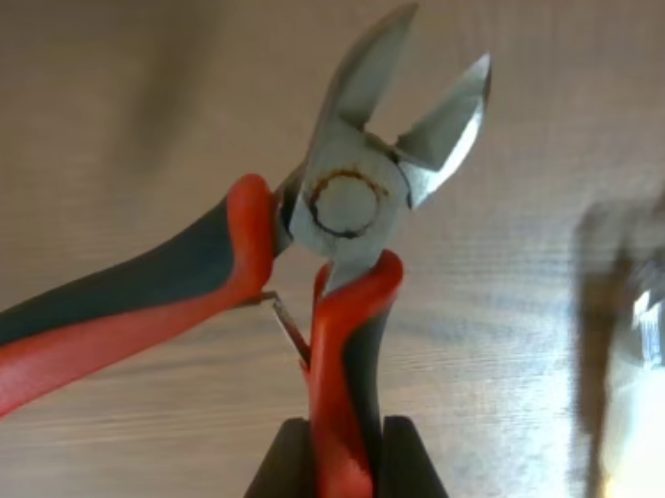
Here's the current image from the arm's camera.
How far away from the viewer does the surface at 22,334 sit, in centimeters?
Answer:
About 8.5 cm
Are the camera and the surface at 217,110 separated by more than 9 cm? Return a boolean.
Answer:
True
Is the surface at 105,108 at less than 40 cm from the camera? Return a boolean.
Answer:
True
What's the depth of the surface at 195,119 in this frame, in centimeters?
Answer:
About 18.1 cm
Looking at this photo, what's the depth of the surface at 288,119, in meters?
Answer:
About 0.179 m
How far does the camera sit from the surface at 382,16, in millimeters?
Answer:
About 167 mm
